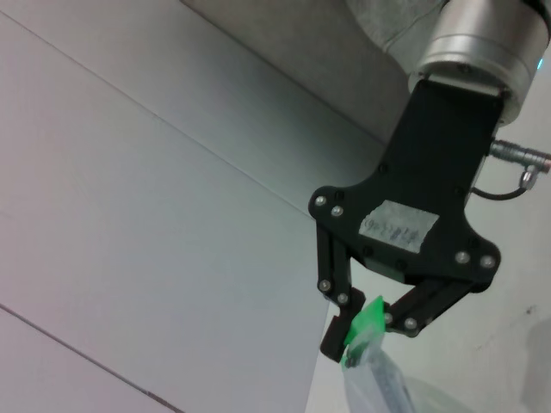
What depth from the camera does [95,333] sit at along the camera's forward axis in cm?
52.3

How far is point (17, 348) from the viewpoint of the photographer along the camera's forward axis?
0.48 meters

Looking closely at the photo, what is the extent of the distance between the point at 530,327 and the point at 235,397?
1.041ft

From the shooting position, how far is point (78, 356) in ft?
1.64

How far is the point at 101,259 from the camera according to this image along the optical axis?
581 millimetres

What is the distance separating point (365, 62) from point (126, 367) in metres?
0.84

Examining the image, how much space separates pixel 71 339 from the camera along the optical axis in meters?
0.51

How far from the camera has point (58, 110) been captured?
69.3 centimetres

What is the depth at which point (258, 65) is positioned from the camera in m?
1.09

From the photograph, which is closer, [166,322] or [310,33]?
[166,322]

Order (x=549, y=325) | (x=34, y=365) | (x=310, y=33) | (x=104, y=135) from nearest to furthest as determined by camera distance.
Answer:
1. (x=549, y=325)
2. (x=34, y=365)
3. (x=104, y=135)
4. (x=310, y=33)

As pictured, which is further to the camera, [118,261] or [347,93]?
[347,93]

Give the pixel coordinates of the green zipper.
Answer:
[369, 316]

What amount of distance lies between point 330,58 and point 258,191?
0.45m

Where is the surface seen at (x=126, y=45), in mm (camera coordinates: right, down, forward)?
(-236, -270, 871)

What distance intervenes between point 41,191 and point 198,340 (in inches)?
9.61

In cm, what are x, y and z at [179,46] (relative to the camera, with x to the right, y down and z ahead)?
(-16.5, -29.8, 96.3)

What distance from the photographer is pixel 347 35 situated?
1.10 m
